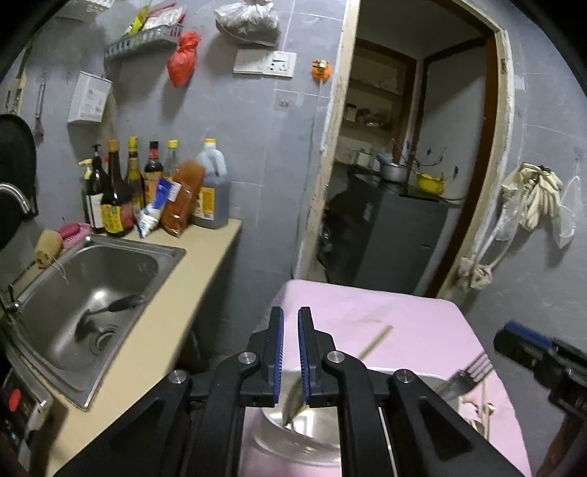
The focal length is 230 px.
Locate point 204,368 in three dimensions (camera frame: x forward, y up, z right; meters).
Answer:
(0.970, -0.559, -0.424)

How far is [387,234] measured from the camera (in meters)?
1.106

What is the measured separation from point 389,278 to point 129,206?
1314 mm

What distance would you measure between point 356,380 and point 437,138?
1.730 m

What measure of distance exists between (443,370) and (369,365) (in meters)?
0.160

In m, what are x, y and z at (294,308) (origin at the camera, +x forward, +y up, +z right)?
(0.402, -0.094, 0.007)

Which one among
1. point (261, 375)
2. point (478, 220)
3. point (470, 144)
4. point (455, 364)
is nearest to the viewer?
point (261, 375)

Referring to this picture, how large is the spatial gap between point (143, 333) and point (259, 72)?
0.674 m

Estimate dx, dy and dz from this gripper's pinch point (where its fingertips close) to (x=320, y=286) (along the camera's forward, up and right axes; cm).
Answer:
(34.3, -2.9, 6.5)

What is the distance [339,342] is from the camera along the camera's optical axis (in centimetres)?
33.6

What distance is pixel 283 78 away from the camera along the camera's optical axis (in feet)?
1.605

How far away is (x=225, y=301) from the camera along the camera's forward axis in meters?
0.871

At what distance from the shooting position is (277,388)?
6.9 centimetres

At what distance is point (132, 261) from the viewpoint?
0.466 m

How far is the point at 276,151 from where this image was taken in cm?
60.2

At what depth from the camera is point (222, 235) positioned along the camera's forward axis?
60.0cm

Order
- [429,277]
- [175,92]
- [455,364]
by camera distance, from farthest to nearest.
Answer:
[429,277]
[175,92]
[455,364]

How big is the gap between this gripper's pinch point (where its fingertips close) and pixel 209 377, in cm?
6.7

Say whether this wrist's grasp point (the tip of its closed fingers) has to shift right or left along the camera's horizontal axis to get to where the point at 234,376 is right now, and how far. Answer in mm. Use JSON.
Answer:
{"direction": "left", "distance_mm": 19}

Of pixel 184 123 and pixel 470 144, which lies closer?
pixel 184 123

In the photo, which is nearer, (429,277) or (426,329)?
(426,329)

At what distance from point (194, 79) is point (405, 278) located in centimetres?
144.4

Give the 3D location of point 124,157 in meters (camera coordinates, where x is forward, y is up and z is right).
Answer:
(0.571, 0.340, -0.573)

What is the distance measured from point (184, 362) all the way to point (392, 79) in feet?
8.375

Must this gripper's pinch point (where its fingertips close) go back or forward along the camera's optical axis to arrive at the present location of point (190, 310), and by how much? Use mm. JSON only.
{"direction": "forward", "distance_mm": 219}

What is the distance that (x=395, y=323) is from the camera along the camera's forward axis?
0.397 metres

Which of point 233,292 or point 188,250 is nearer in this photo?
point 188,250
